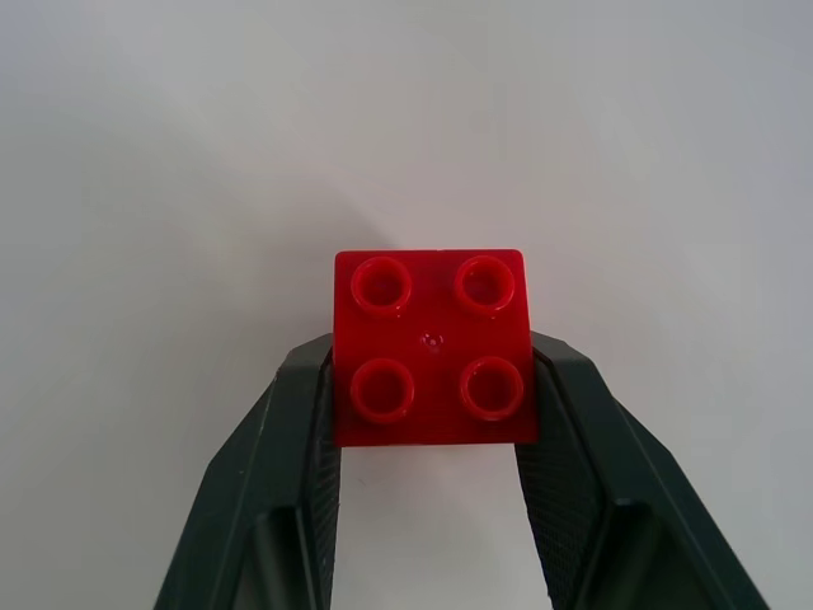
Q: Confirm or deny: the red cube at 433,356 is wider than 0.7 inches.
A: yes
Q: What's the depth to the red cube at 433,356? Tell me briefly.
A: Roughly 3.1 inches from the viewpoint.
